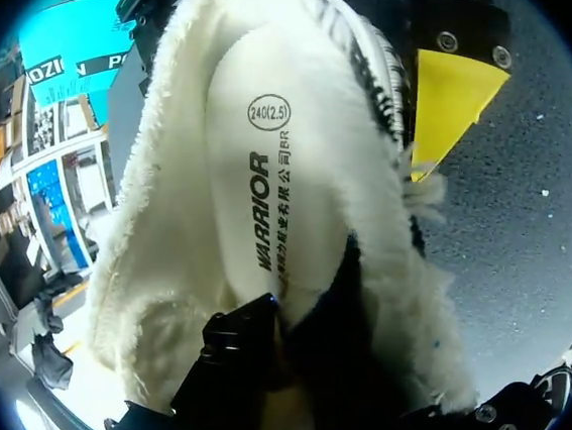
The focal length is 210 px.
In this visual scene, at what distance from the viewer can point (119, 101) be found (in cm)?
17.4

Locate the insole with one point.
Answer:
[259,165]

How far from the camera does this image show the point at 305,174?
0.064 metres

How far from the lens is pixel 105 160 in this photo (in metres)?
0.272

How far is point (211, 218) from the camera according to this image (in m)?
0.086

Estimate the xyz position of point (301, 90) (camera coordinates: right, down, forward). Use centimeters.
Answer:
(0.4, -3.6, 5.4)

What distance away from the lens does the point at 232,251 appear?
90 millimetres

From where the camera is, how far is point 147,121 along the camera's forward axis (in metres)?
0.051

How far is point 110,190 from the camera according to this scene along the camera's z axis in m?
0.316

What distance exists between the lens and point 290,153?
0.209ft
